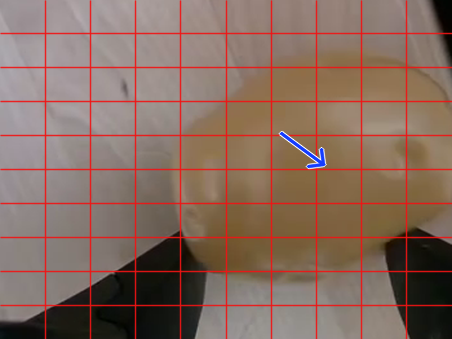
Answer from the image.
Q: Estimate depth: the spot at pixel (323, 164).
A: Approx. 82mm
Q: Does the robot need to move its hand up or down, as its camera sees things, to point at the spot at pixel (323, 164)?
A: Up
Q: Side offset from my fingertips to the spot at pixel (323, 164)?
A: 5mm to the right
